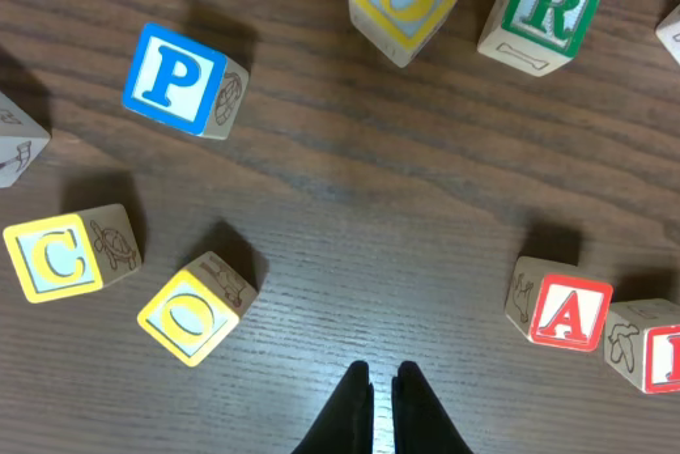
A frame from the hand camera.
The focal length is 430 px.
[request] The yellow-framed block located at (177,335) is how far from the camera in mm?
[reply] about 164 mm
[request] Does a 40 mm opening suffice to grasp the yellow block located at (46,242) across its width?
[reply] yes
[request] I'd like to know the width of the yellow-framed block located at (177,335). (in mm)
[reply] about 30 mm
